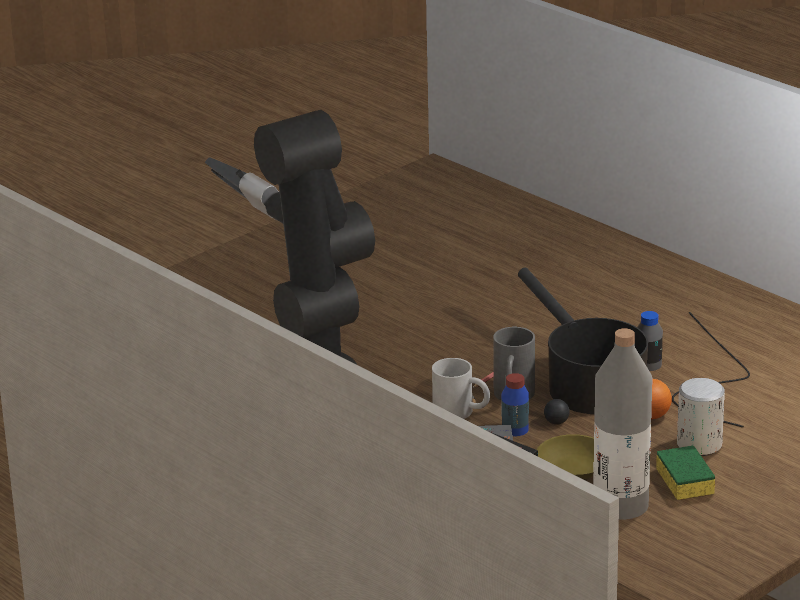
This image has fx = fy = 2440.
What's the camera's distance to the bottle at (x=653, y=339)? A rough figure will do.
Its depth is about 14 feet.
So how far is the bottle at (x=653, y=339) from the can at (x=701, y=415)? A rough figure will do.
That's roughly 1 foot.
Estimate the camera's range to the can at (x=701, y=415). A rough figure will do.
It's about 13 feet away.
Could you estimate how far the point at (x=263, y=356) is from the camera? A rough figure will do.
I'd estimate 12 feet.
